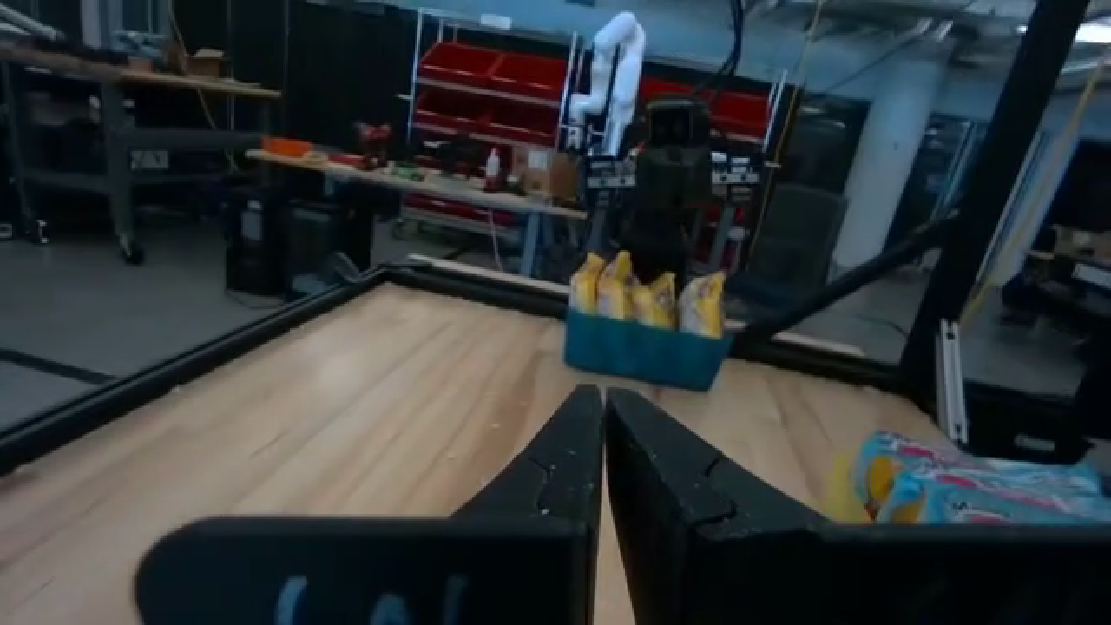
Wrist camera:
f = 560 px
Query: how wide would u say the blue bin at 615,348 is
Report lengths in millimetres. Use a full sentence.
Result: For the blue bin at 615,348, the width is 62 millimeters.
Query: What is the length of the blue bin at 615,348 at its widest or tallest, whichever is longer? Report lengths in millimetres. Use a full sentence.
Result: The span of the blue bin at 615,348 along its longest direction is 170 millimeters.
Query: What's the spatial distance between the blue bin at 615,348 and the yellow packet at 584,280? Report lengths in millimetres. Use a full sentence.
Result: The distance of the blue bin at 615,348 from the yellow packet at 584,280 is about 82 millimeters.
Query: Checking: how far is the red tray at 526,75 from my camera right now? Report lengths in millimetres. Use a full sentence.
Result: In this image, the depth of the red tray at 526,75 is roughly 4527 millimeters.
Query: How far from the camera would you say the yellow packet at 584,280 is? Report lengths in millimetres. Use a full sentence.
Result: The camera depth at the yellow packet at 584,280 is 624 millimeters.
